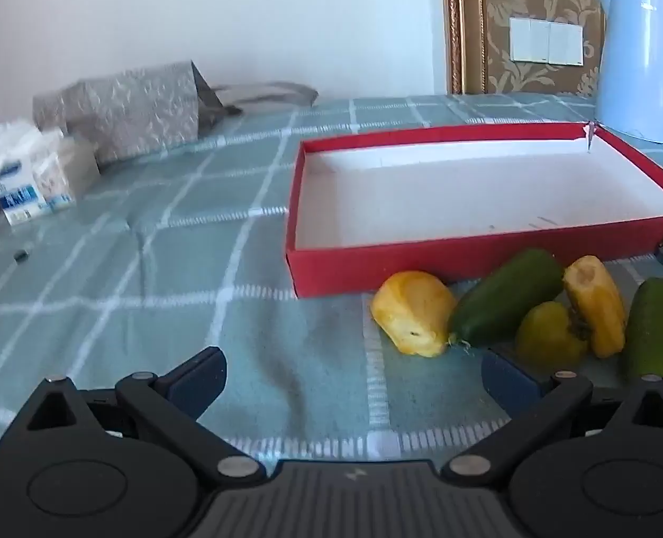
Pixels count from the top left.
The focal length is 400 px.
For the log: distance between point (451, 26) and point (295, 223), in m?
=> Just about 0.584 m.
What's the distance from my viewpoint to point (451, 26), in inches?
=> Roughly 23.7 in.
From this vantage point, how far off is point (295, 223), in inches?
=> Estimated at 10.5 in.
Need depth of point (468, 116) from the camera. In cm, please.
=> Point (468, 116) sits about 47.6 cm away.
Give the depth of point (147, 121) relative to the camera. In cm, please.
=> Somewhere near 50.3 cm.
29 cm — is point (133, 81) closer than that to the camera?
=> No
